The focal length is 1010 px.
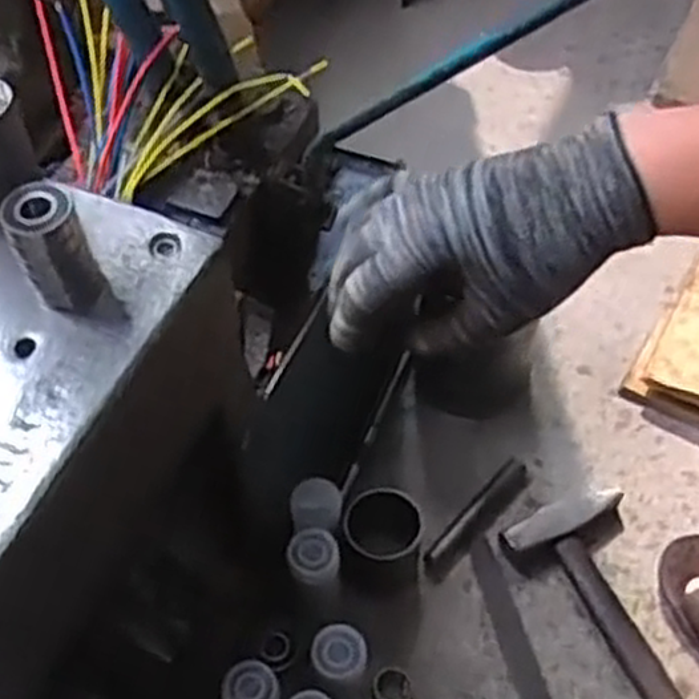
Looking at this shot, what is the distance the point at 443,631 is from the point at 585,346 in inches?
14.18

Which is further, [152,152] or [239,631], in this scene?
[239,631]

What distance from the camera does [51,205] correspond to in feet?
1.752

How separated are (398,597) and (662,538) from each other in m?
0.259

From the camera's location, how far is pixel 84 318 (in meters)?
0.571

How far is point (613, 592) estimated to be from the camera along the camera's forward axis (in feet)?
2.967

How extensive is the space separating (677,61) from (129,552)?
936mm

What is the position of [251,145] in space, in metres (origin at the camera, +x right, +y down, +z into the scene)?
(-0.074, -0.154, 0.779)

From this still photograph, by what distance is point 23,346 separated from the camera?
0.557m

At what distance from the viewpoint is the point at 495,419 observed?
1.031m

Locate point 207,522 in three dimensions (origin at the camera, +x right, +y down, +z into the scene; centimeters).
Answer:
(-12.4, 15.1, 86.9)

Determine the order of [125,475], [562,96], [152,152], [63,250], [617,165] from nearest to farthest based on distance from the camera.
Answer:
[617,165] < [63,250] < [152,152] < [125,475] < [562,96]

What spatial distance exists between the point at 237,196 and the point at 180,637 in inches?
14.86

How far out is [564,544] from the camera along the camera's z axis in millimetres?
921

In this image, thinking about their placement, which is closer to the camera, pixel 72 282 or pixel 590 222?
pixel 590 222

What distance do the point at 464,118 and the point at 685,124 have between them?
0.880m

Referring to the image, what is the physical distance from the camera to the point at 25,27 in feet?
2.669

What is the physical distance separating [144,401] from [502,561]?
1.218ft

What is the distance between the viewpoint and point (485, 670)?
2.901ft

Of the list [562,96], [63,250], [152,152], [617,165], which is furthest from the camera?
[562,96]

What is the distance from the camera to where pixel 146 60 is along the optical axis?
2.456 feet

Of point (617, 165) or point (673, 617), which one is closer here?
point (617, 165)

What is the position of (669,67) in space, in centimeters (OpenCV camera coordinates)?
(40.4, -35.5, 133.0)
